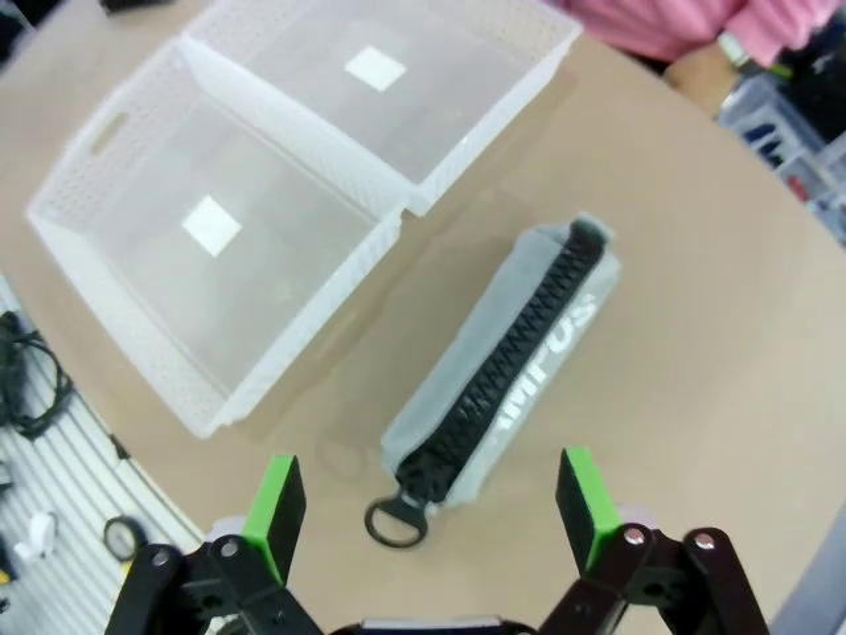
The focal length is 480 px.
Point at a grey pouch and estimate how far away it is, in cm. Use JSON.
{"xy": [465, 413], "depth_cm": 26.5}
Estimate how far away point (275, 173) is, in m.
0.390
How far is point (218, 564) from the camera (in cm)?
9.0
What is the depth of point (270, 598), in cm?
8.1
